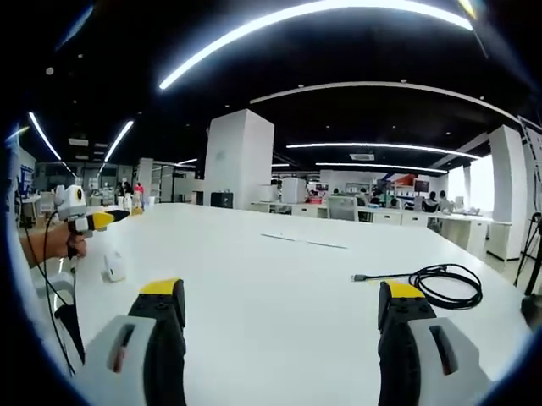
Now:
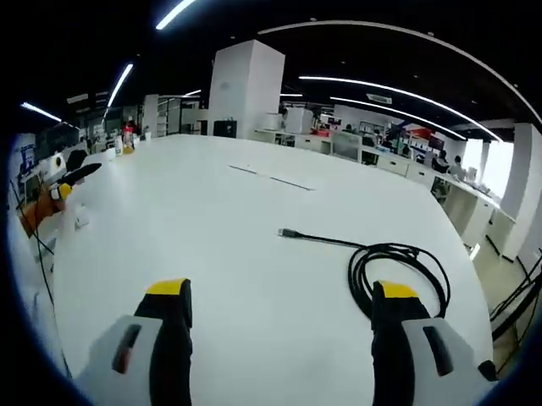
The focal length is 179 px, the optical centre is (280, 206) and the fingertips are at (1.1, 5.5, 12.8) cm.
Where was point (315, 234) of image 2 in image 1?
[378, 275]
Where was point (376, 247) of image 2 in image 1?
[419, 272]
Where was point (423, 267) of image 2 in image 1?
[455, 274]
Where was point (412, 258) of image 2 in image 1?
[443, 272]
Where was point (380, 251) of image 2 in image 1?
[423, 274]
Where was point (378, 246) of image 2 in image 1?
[420, 271]
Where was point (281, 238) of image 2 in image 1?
[355, 283]
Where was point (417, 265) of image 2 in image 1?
[449, 274]
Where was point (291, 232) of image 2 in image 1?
[361, 276]
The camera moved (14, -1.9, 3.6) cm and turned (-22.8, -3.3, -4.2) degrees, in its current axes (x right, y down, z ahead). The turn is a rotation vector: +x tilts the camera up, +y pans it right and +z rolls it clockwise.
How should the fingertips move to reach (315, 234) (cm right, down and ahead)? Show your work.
Same point in image 1: (378, 275)
Lens distortion: too large to triangulate
Depth by eye: about 28.3 cm
Right of the camera: about 5.6 cm
Down from the camera: about 4.6 cm
From the fingertips = (right, down, depth) - fingertips = (5.6, 4.6, 28.3) - (1.1, 5.5, 12.8) = (4.5, -0.9, 15.5) cm
Between the fingers? no
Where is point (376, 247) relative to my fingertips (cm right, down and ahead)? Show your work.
Same point in image 1: (419, 272)
Lens distortion: too large to triangulate
Depth by eye: about 24.6 cm
Right of the camera: about 14.9 cm
Down from the camera: about 6.4 cm
From the fingertips = (right, down, depth) - fingertips = (14.9, 6.4, 24.6) - (1.1, 5.5, 12.8) = (13.8, 0.9, 11.8) cm
Between the fingers? no
